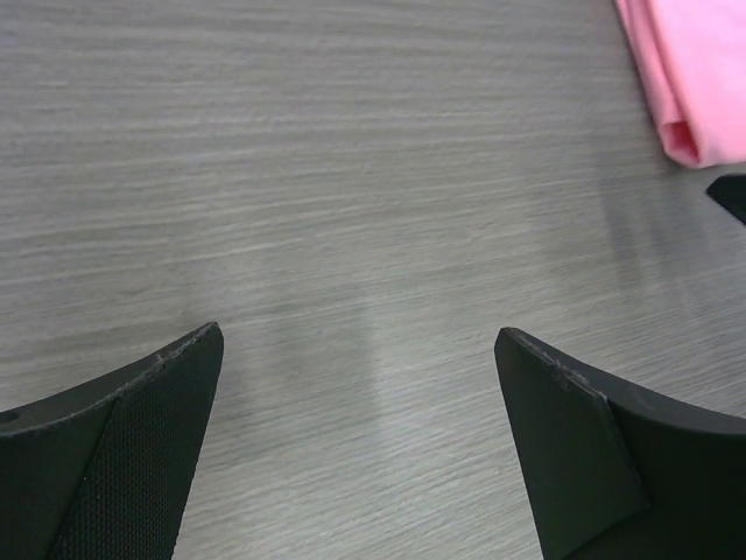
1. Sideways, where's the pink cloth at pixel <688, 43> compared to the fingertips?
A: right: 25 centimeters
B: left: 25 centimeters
A
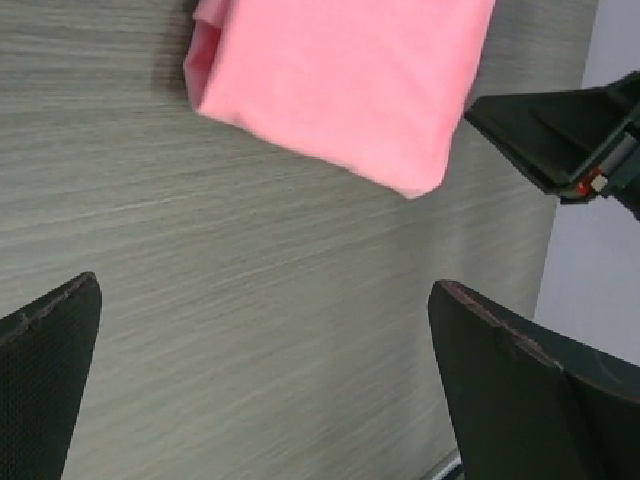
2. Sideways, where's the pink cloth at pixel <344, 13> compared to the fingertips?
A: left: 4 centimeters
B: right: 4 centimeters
B
